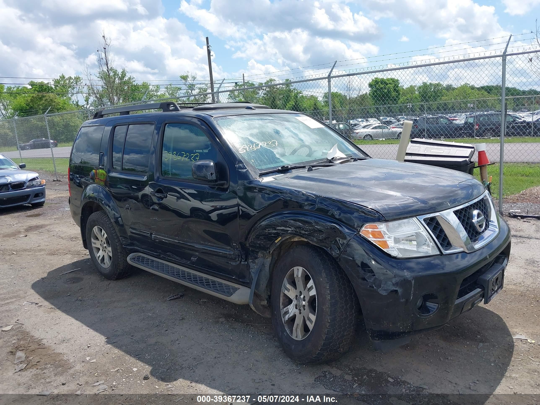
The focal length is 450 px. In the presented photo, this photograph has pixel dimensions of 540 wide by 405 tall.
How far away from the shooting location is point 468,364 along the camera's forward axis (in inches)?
125

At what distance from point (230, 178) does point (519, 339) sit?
2.61m

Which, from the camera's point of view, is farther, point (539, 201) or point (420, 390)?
point (539, 201)

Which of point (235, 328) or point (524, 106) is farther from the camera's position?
point (524, 106)

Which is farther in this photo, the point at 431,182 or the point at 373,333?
the point at 431,182

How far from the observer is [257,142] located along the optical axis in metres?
4.02

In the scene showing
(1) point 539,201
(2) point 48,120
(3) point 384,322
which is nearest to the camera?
(3) point 384,322

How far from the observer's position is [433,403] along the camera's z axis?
277 cm

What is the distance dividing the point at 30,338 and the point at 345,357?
289cm

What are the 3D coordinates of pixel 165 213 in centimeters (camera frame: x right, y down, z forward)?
(-102, 11, 436)

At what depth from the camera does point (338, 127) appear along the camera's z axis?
8.38 meters

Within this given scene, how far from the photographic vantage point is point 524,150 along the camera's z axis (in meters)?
10.4

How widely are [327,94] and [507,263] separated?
517 cm

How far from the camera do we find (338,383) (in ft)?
10.0

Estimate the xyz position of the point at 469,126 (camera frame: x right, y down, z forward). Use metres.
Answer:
(3.39, -1.29, 7.58)

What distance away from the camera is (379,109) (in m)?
7.50

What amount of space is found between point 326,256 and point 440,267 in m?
0.74

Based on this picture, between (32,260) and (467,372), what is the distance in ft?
20.1

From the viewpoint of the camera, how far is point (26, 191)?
10883mm

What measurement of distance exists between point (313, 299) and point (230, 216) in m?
1.02

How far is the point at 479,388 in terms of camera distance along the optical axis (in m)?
2.89

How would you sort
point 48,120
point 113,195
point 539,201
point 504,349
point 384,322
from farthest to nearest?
point 48,120 → point 539,201 → point 113,195 → point 504,349 → point 384,322

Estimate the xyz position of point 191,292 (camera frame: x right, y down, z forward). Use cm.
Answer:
(-87, 100, 496)
